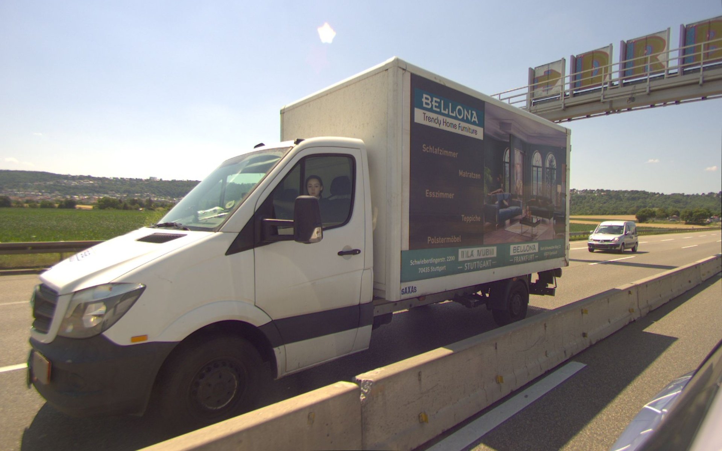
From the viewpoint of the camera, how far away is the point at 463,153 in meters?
4.20

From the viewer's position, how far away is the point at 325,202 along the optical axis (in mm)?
3563

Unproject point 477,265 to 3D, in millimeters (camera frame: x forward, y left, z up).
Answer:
(4407, -1426, -505)

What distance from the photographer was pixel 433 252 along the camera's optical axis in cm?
387

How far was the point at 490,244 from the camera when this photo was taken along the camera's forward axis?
459 centimetres

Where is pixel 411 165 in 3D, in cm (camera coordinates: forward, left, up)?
(388, -58, 56)

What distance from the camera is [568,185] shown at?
6131mm

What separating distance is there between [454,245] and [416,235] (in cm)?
54

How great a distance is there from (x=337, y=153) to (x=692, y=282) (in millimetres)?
9948

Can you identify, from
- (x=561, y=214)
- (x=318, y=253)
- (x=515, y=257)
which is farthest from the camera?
(x=561, y=214)

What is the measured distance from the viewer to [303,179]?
202 inches

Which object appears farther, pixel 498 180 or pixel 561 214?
pixel 561 214

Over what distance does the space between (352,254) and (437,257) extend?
1020 millimetres

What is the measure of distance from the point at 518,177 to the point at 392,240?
2.38 metres

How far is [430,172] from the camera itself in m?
3.83

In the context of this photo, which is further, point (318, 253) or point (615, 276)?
point (615, 276)

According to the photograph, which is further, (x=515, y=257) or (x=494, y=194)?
(x=515, y=257)

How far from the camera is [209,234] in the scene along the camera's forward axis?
344cm

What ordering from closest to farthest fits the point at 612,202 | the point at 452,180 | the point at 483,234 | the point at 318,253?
1. the point at 318,253
2. the point at 452,180
3. the point at 483,234
4. the point at 612,202

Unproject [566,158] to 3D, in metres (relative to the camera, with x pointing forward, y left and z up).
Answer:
(6.05, -3.40, 0.99)

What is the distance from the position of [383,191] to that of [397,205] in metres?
0.41

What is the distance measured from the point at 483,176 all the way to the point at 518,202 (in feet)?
2.92

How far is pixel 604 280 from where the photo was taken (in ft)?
32.1
